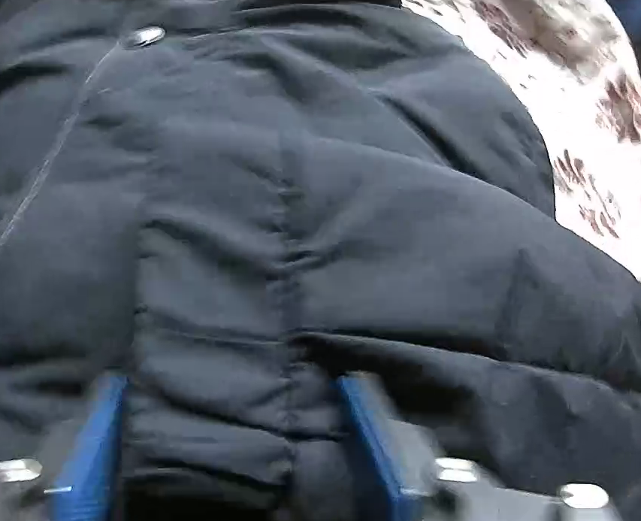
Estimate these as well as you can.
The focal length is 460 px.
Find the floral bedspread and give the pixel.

column 611, row 116

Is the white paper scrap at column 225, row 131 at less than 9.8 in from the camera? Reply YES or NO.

I can't find the white paper scrap in this picture.

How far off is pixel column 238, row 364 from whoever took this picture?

Seen from the camera, pixel column 238, row 364 lies at a depth of 4.5 in.

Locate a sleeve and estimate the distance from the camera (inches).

column 363, row 251, 5.4 in

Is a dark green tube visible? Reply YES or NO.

NO

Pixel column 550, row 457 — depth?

The distance from the camera to pixel column 550, row 457 is 5.2 in.

